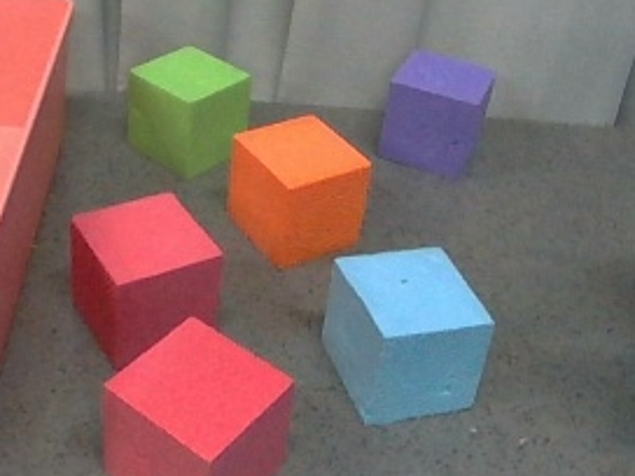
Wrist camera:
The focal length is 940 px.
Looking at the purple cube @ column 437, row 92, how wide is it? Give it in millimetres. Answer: 64 mm.
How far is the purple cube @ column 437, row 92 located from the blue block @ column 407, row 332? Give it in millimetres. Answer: 245 mm.
